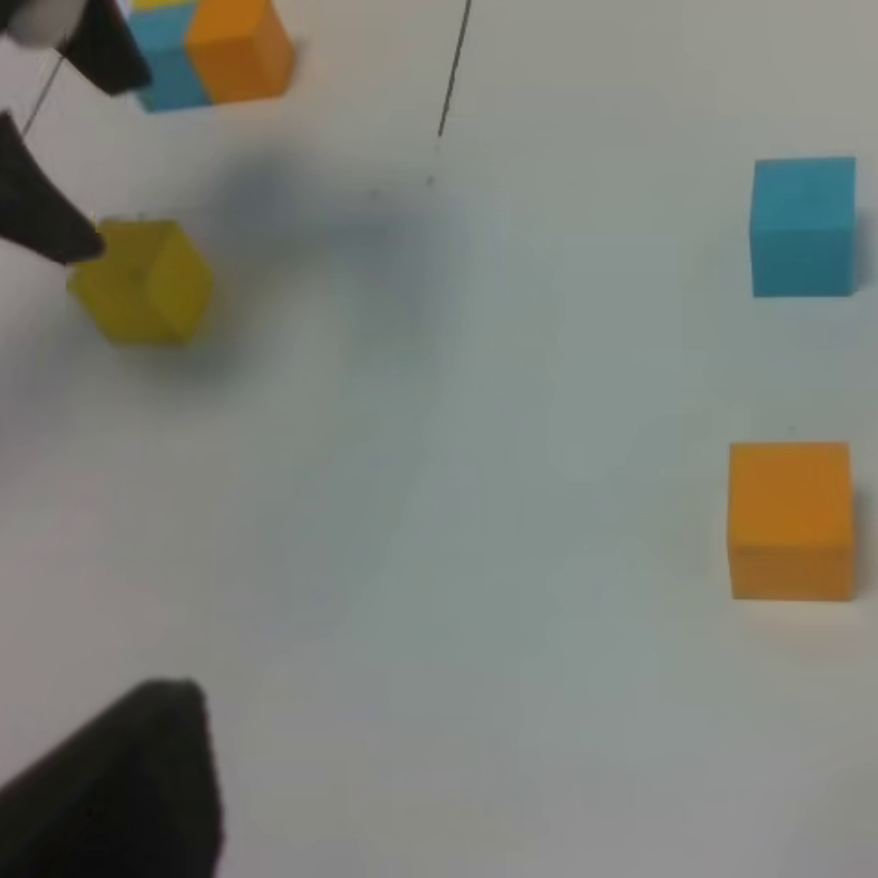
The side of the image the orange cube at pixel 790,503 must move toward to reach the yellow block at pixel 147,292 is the left.
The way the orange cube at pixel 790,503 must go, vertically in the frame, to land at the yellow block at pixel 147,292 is up.
